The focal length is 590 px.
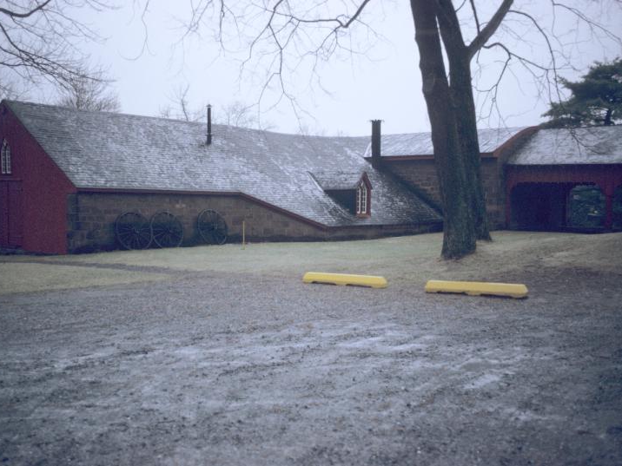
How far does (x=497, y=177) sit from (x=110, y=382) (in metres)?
27.8

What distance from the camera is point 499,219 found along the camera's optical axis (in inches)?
1207

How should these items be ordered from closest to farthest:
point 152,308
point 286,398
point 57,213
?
point 286,398, point 152,308, point 57,213

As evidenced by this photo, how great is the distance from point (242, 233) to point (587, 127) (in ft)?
61.6

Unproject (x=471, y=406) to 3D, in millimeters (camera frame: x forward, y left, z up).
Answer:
(4679, -1257, -1363)

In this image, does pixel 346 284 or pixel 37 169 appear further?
pixel 37 169

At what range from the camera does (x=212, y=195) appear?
26041 mm

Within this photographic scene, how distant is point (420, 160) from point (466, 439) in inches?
1211

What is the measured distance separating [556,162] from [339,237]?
36.8ft

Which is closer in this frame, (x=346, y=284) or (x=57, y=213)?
(x=346, y=284)

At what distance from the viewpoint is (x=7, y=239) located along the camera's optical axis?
23.8 m

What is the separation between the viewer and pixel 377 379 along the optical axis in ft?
17.8

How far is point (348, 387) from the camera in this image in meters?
5.19

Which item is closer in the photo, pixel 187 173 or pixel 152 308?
pixel 152 308

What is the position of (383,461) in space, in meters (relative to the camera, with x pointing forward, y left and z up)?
(3.72, -0.45, -1.43)

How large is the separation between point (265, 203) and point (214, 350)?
20.9m

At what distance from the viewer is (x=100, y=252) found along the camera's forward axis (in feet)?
72.7

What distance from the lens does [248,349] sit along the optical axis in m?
6.65

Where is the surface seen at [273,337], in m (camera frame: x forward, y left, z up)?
(7.30, 0.46, -1.28)

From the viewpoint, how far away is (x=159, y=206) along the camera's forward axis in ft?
79.4

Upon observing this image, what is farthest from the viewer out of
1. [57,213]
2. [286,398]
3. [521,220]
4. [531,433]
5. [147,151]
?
[521,220]

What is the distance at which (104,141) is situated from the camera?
2503cm

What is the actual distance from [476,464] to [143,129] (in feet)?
85.9
